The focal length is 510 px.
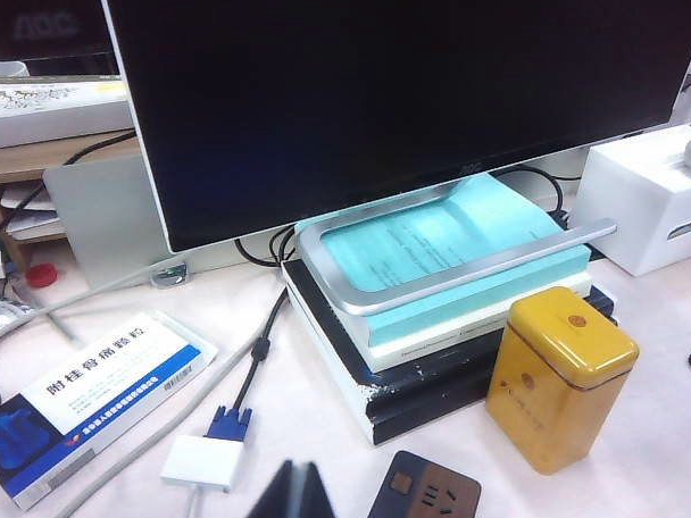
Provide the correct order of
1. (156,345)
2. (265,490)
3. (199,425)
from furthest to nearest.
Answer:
(156,345), (199,425), (265,490)

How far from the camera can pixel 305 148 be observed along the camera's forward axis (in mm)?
379

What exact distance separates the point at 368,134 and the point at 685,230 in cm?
44.3

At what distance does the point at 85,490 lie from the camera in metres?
0.423

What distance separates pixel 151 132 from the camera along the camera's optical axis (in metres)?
0.327

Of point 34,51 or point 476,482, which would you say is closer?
point 476,482

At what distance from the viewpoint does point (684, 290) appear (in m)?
0.611

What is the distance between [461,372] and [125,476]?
0.304 m

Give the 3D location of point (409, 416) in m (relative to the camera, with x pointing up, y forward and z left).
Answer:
(-0.139, 0.453, -0.057)

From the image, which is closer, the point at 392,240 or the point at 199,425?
the point at 199,425

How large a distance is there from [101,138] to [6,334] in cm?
25.3

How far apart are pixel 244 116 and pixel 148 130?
62mm

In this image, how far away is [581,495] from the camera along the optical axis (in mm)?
417

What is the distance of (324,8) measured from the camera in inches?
12.99

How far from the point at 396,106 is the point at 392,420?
26.2cm

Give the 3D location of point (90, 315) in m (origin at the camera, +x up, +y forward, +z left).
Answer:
(-0.064, 0.589, 0.289)

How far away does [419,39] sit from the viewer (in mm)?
371

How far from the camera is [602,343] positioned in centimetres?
36.9

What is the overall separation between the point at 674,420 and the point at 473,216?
268 millimetres

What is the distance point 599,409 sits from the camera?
392 mm

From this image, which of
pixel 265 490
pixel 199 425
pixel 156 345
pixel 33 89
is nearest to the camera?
pixel 265 490

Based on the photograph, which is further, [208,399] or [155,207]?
[155,207]

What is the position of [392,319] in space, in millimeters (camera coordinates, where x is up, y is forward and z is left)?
(-53, 444, -41)
